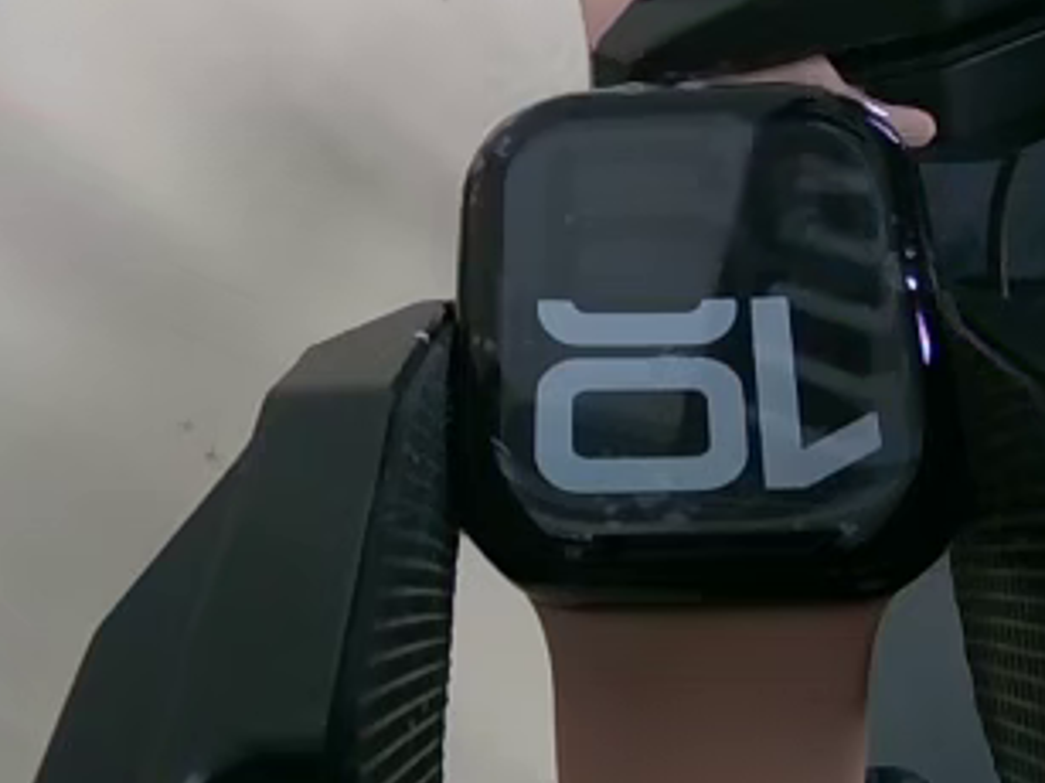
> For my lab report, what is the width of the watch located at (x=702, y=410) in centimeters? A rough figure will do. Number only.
3
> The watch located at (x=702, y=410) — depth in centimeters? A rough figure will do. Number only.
9
